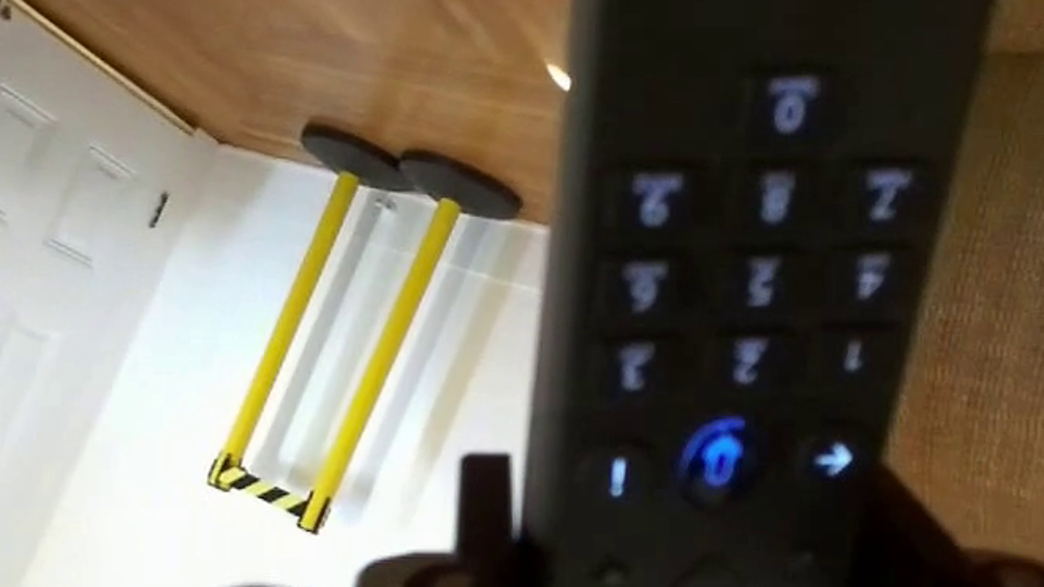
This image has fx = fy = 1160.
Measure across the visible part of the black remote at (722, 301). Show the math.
True span: about 4.4 cm
Opposite edges: (548, 283), (911, 321)
Apparent span = sqrt((911 - 548)^2 + (321 - 283)^2) = 365 px
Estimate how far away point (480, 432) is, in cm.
292.3
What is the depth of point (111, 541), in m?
3.423
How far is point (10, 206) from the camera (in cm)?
317.2
